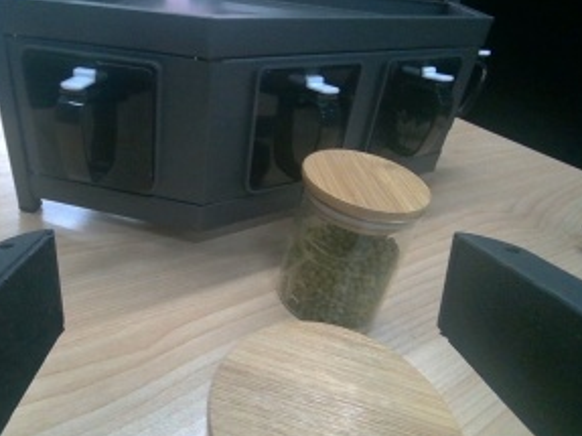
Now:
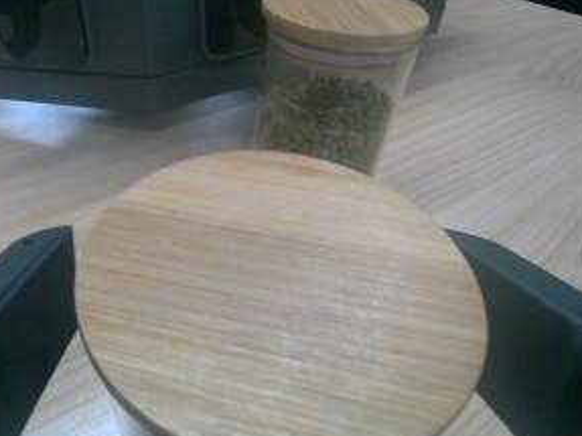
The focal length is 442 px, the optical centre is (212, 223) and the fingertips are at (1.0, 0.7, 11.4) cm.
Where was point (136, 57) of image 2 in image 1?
[193, 189]
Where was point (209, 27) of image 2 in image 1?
[253, 170]
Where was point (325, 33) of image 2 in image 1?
[353, 206]
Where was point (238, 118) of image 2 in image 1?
[265, 237]
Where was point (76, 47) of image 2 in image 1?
[145, 178]
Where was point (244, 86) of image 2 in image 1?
[274, 212]
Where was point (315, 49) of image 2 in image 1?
[343, 214]
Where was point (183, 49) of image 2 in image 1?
[229, 185]
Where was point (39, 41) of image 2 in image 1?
[112, 167]
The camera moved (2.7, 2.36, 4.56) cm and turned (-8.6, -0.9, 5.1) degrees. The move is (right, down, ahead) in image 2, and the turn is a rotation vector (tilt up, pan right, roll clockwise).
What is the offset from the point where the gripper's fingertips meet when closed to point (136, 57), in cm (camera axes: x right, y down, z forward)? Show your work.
Match in image 1: (193, 189)
Lens distortion: small
Without the rotation = (193, 189) rotated by (8.6, 0.9, -5.1) degrees = (194, 123)
Parallax in y = 123 - 57 = 66 px
Pixels from centre = 123 - 223 = -100 px
Depth = (focal length * move down - pixels from centre * move ahead) / parallax = (442 * 2.36 - (-100) * 4.56) / 66 = (1043.12 - (-456)) / 66 = 1499.12 / 66 = 22.7 cm
Right of the camera = (x - centre x) * depth / focal length = (136 - 212) * 22.7 / 442 = -3.9 cm
Down from the camera = (y - centre y) * depth / focal length = (57 - 223) * 22.7 / 442 = -8.5 cm
From the fingertips = (right, down, depth) - fingertips = (-3.9, -8.5, 22.7) - (1.0, 0.7, 11.4) = (-4.9, -9.2, 11.3) cm
Would closing now pinch that exact spot? no
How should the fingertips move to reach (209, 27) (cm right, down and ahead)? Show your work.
Match in image 1: (253, 170)
Lens distortion: small
Without the rotation = (253, 170) rotated by (8.6, 0.9, -5.1) degrees = (253, 97)
Parallax in y = 97 - 27 = 70 px
Pixels from centre = 97 - 223 = -126 px
Depth = (focal length * move down - pixels from centre * move ahead) / parallax = (442 * 2.36 - (-126) * 4.56) / 70 = (1043.12 - (-574.56)) / 70 = 1617.68 / 70 = 23.1 cm
Right of the camera = (x - centre x) * depth / focal length = (209 - 212) * 23.1 / 442 = -0.2 cm
Down from the camera = (y - centre y) * depth / focal length = (27 - 223) * 23.1 / 442 = -10.2 cm
From the fingertips = (right, down, depth) - fingertips = (-0.2, -10.2, 23.1) - (1.0, 0.7, 11.4) = (-1.2, -10.9, 11.7) cm
Would closing now pinch that exact spot? no
